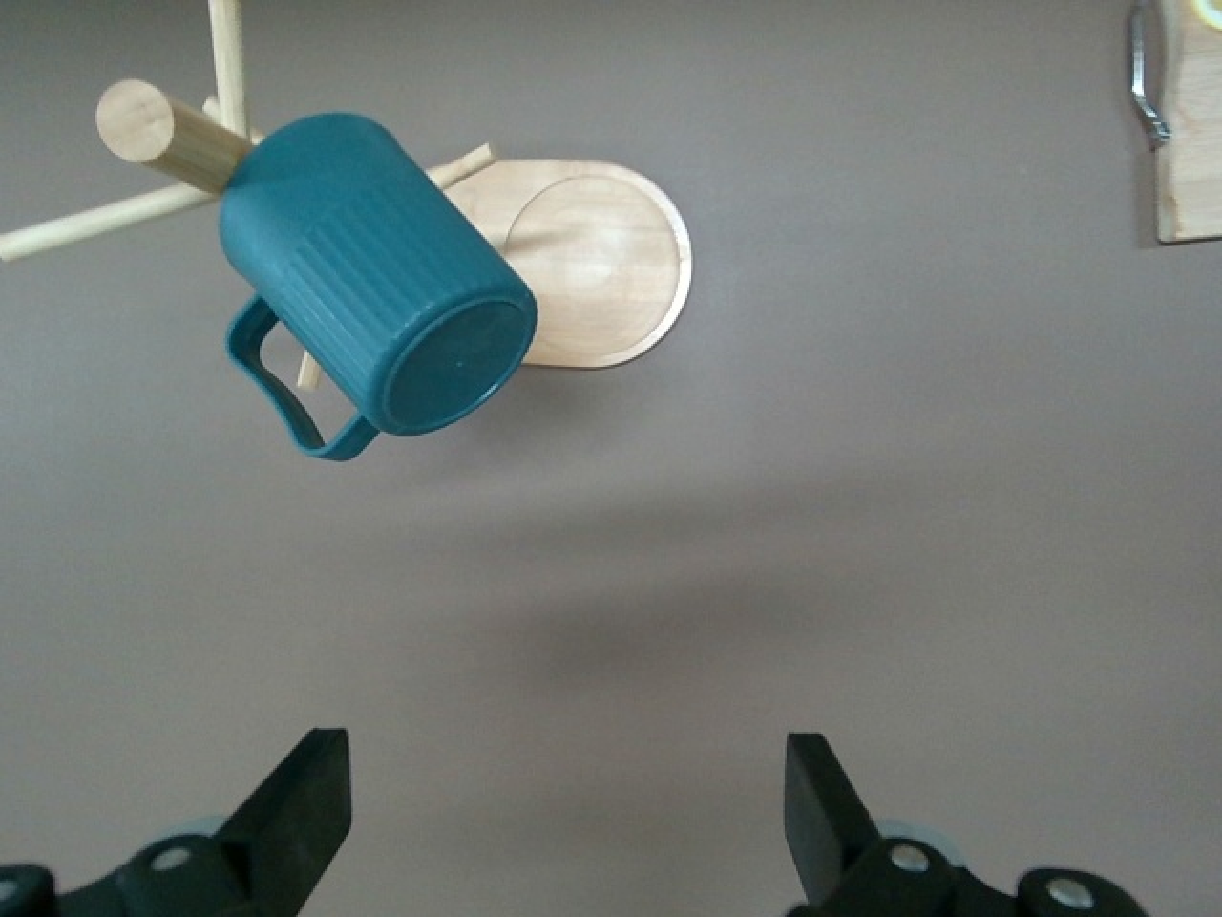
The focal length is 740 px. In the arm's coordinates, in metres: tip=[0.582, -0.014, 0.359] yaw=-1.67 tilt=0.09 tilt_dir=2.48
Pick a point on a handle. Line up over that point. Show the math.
Handle: pixel (256, 319)
Spot straight below the gripper: (626, 471)
Offset right in the picture: about -0.140 m
Offset up in the picture: about 0.102 m
Picture right, in the arm's axes = (cos(yaw), sin(yaw)) = (cos(-1.67), sin(-1.67)) = (-0.099, -0.995)
Picture up, in the arm's axes = (-sin(yaw), cos(yaw)) = (0.995, -0.099)
Move = offset right * picture right + offset up * picture up = -0.140 * (-0.099, -0.995) + 0.102 * (0.995, -0.099) = (0.115, 0.129) m
Goal = tip + move = (0.582, -0.014) + (0.115, 0.129) = (0.697, 0.115) m
Distance to move = sqrt(0.115^2 + 0.129^2) = 0.173 m
Already lined up (within 0.02 m)? 0.173 >= 0.02, so no
